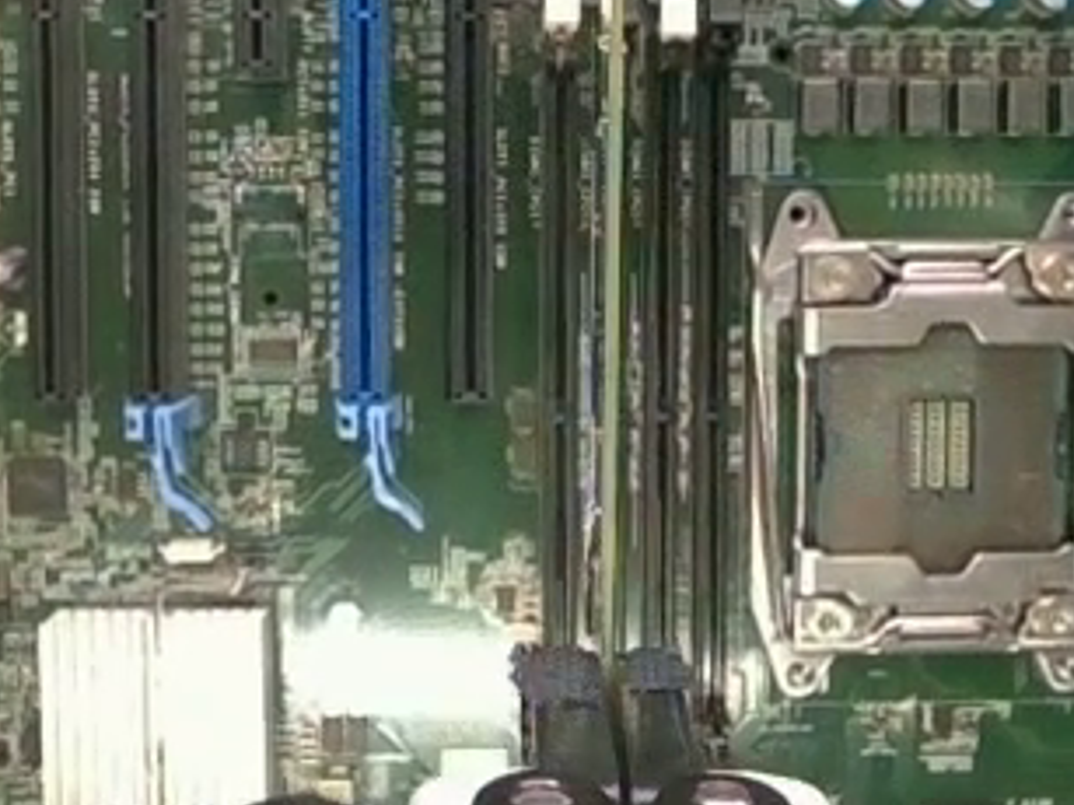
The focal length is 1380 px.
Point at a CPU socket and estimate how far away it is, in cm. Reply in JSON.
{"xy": [942, 456], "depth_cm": 28.0}
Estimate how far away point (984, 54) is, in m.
0.279
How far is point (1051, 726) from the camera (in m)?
0.285
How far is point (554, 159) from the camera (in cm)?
27.7
